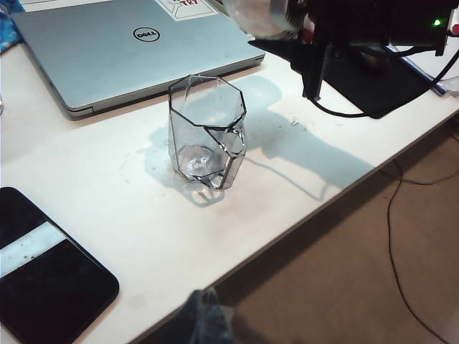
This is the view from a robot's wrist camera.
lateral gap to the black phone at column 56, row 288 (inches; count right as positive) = -5.8
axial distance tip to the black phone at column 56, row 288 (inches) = 5.2
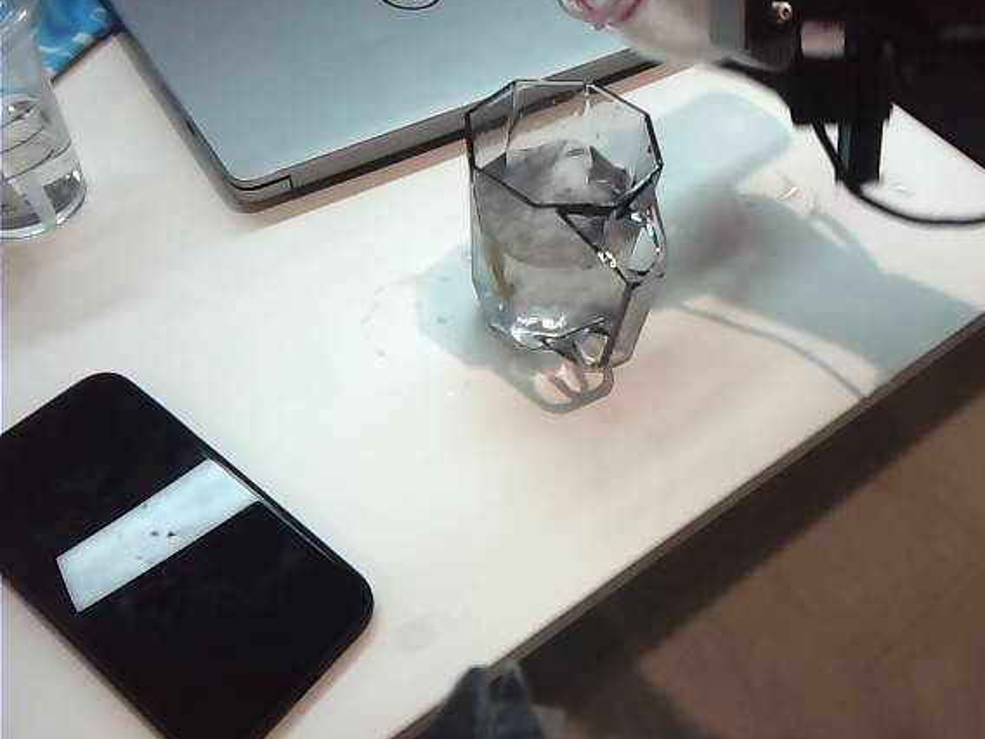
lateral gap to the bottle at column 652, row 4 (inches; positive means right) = 1.5
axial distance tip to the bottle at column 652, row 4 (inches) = 10.0
